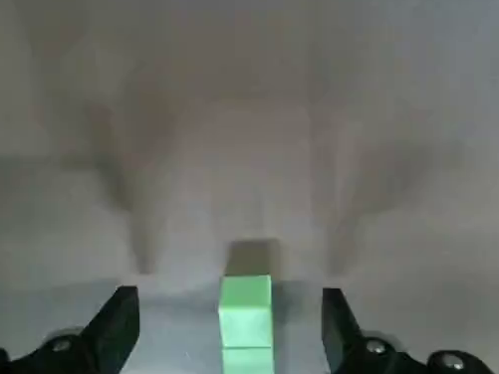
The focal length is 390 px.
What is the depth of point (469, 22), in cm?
12.1
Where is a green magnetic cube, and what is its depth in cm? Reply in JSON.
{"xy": [245, 313], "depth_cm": 13.9}
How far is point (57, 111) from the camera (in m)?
0.134
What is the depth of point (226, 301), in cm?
14.2
